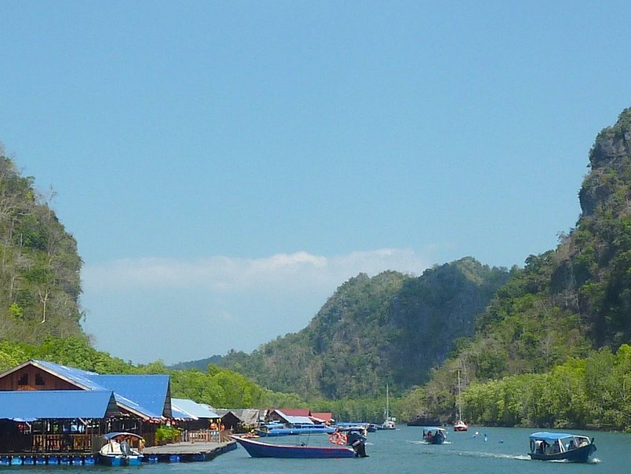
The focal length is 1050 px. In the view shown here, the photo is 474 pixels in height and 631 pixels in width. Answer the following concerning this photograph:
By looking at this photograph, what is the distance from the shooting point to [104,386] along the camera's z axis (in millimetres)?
70554

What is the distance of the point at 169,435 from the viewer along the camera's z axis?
259ft

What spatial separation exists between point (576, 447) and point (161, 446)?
94.9 ft

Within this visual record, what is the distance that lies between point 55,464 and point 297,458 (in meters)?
20.4

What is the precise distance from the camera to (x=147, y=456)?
6236 cm

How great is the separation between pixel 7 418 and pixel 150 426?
19422 mm

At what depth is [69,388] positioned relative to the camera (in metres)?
60.2

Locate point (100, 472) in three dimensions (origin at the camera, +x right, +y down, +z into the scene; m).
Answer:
(-11.31, 12.32, 54.26)

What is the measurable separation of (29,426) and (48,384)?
335cm

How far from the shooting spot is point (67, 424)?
63216mm

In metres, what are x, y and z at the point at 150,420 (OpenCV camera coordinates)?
(-10.49, 11.66, 65.86)

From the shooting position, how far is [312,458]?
7303 cm

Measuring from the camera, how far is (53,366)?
63.2 metres

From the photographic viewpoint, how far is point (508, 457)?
73.7m

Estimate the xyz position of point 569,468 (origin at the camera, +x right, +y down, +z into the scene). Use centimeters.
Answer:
(1442, 1316, 5952)

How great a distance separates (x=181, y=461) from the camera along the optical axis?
64517 millimetres

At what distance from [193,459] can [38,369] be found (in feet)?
38.8

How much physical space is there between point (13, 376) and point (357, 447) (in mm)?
25377
